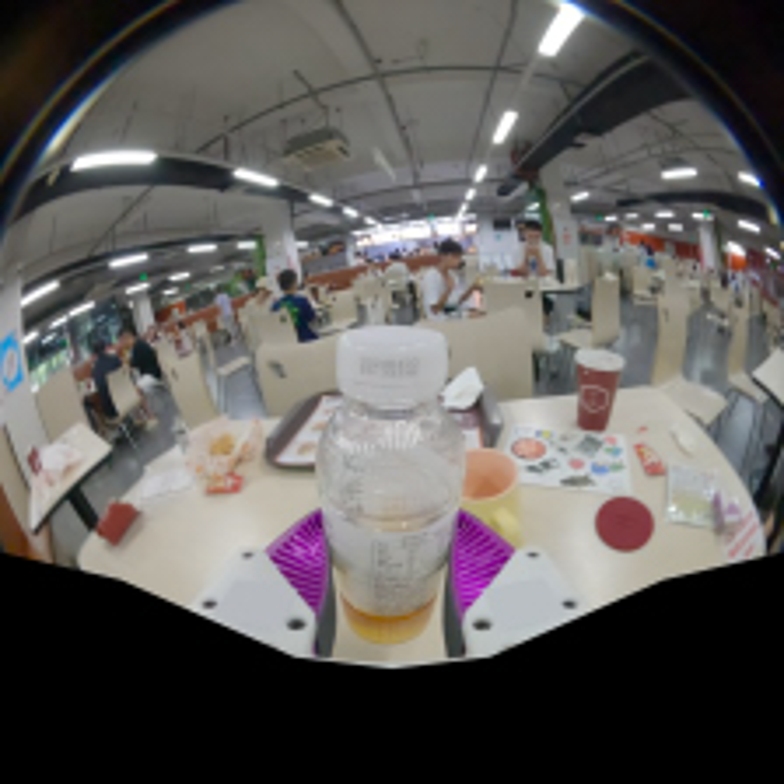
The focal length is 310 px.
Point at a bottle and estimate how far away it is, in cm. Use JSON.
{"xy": [390, 460], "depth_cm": 9.0}
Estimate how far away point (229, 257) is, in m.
6.875
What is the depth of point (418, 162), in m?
5.283
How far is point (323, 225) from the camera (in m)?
7.381
